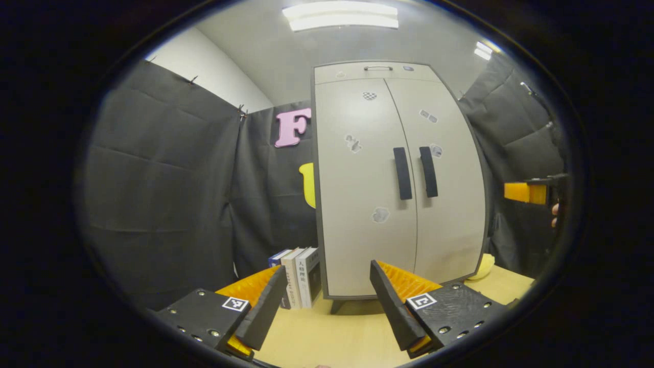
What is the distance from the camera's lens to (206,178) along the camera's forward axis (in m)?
0.792

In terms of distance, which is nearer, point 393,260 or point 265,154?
point 393,260

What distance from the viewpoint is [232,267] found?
0.821 m

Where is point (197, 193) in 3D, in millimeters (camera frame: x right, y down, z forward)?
(-707, 42, 713)

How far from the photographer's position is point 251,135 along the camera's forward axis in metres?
1.019

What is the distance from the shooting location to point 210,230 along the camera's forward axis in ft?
2.464

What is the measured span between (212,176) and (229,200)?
0.225 meters

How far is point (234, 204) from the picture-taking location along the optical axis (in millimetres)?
962

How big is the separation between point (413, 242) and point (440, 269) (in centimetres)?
13.8

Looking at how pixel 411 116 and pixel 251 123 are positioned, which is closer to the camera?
pixel 411 116

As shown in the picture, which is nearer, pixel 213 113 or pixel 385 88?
pixel 385 88

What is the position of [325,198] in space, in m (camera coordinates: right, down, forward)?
(0.001, 0.028, 0.368)

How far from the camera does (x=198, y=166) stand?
0.734 meters

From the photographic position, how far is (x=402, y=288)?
3.24 inches

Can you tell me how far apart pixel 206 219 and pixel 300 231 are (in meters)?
0.576

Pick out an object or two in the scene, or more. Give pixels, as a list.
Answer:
- grey double-door shoe cabinet [399, 178]
- light wooden tabletop [332, 337]

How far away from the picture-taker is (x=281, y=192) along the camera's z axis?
0.962m

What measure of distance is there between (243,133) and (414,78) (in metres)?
1.097
